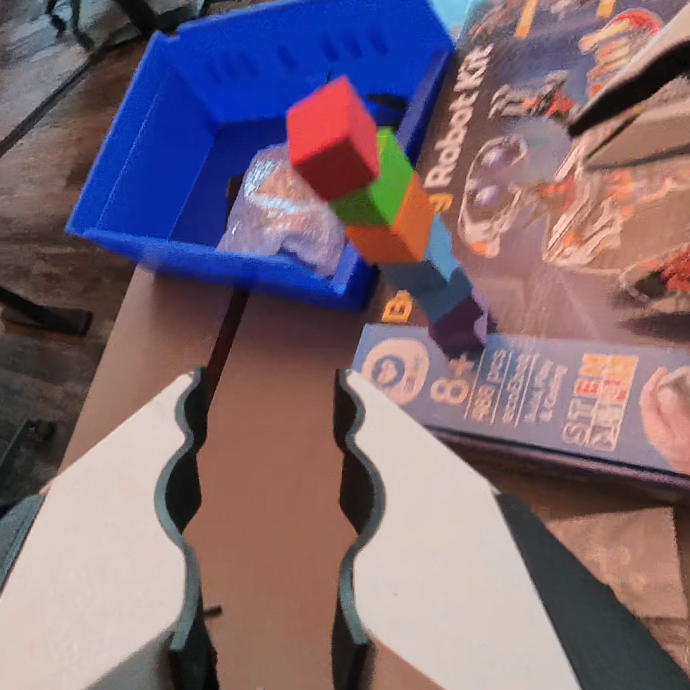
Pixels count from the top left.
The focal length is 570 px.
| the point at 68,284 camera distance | 201.7 centimetres |
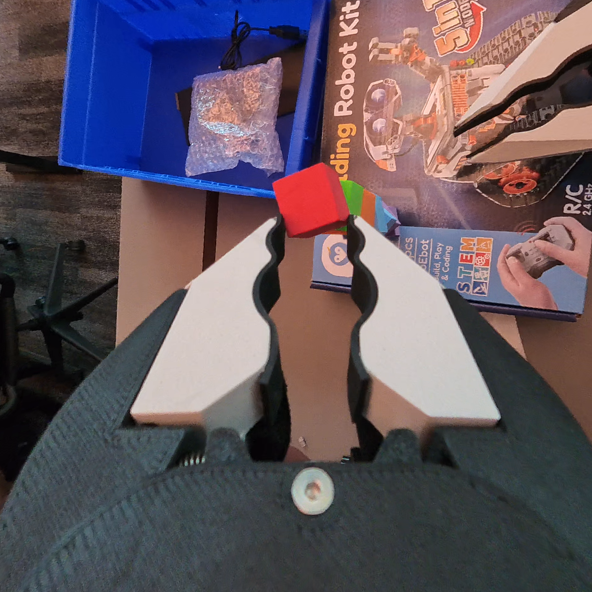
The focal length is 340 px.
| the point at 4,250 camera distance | 192.5 centimetres |
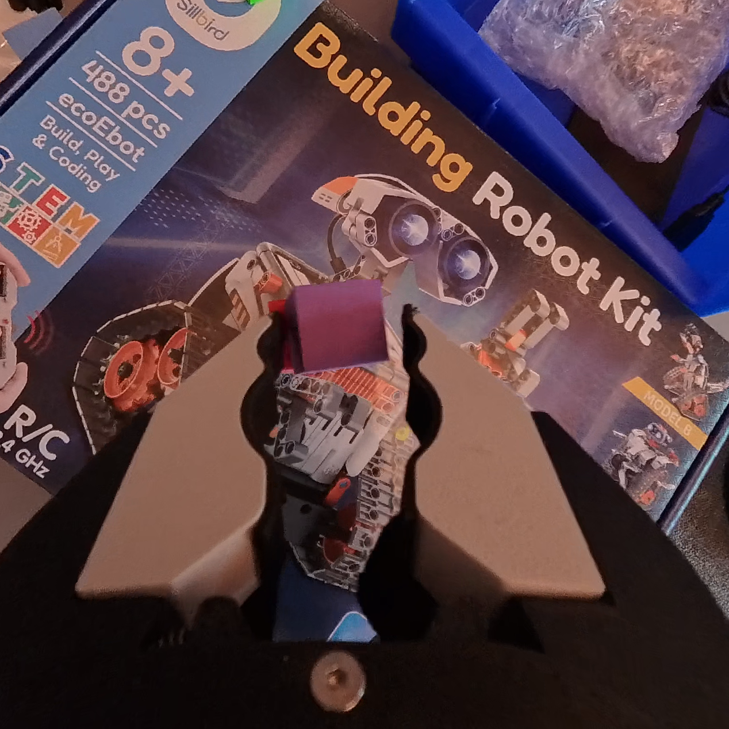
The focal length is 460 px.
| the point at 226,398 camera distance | 9.4 centimetres |
